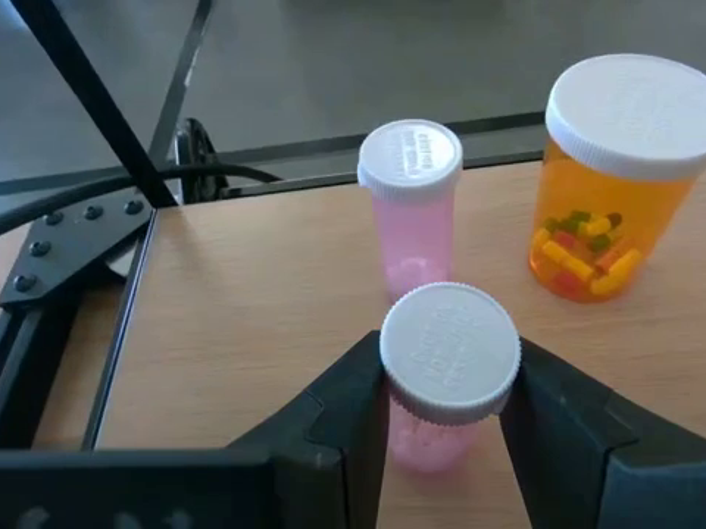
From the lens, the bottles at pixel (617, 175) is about 109 millimeters away.
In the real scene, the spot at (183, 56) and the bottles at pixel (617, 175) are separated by 2346 millimeters, point to point.
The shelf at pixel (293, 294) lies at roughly 178 millimeters from the camera.
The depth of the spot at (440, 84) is 1745 millimeters.
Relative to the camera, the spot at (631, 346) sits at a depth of 145 millimeters.
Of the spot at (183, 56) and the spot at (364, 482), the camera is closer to the spot at (364, 482).
